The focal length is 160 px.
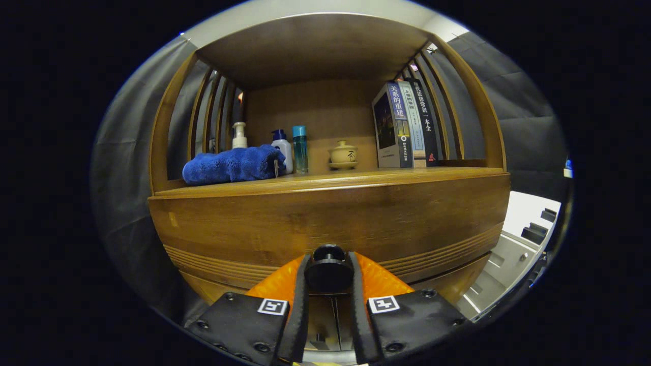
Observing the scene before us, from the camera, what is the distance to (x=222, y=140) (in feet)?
1.246

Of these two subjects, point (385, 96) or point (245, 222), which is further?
point (385, 96)

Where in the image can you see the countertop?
(325, 179)

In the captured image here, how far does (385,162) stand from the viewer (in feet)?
1.369

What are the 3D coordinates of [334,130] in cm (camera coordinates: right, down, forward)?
(1.4, -19.6, 49.4)

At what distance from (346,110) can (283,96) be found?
9.11 inches

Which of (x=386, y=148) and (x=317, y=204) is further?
(x=386, y=148)

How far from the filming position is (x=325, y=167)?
498 mm

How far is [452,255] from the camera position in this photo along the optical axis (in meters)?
0.138

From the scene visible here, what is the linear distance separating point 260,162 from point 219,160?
0.067 m

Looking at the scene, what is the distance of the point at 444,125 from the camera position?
0.908 feet

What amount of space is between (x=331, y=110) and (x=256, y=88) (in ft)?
1.033

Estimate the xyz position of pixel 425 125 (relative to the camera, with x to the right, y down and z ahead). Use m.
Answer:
(0.225, -0.160, 0.311)

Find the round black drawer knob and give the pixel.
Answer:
(328, 269)

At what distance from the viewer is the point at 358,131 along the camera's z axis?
1.618 feet

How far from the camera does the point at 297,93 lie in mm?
480

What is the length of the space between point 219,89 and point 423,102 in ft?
1.885

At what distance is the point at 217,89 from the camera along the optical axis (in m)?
0.307

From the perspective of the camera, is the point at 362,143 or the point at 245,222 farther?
the point at 362,143
